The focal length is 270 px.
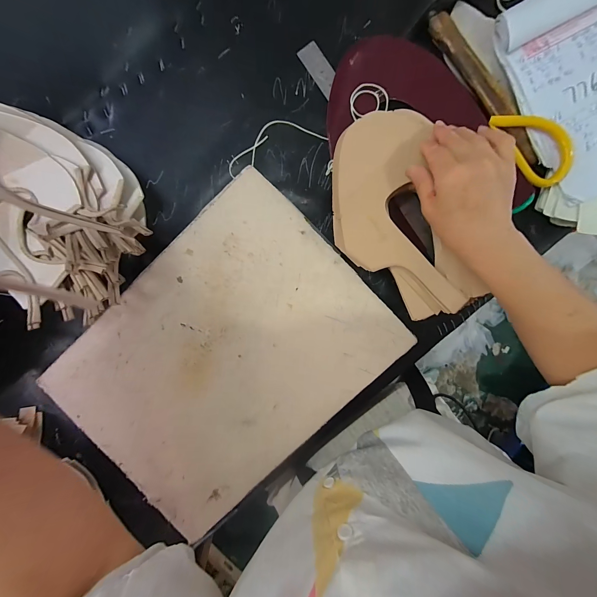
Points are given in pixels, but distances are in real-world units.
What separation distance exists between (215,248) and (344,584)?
0.324 m

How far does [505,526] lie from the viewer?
18.1 centimetres

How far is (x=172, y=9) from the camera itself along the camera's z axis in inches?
13.44

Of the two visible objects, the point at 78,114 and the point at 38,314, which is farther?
the point at 78,114

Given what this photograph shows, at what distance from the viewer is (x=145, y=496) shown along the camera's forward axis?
346 millimetres

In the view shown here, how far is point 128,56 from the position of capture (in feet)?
1.152

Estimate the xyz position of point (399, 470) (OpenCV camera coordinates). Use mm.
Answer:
(98, 167, 258)

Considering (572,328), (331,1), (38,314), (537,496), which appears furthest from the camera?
(331,1)

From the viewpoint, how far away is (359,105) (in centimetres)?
33.4

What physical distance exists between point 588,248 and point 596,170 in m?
1.121

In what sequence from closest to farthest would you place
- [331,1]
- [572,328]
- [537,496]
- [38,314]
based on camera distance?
[537,496] < [572,328] < [38,314] < [331,1]

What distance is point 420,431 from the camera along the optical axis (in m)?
0.281

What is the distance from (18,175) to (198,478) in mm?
419

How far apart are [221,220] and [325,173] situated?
0.148 metres

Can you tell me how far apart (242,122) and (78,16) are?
0.774 ft

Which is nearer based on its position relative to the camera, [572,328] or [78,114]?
[572,328]

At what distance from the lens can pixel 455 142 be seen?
0.885ft

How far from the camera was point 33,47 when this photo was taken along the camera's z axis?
328 millimetres

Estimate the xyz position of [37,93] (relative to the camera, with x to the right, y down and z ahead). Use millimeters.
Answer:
(-331, -259, 337)

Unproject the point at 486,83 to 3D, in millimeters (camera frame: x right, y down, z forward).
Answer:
(224, -256, 316)

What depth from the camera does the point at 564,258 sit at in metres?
1.056

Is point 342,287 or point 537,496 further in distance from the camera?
point 342,287

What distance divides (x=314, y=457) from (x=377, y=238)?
333 mm
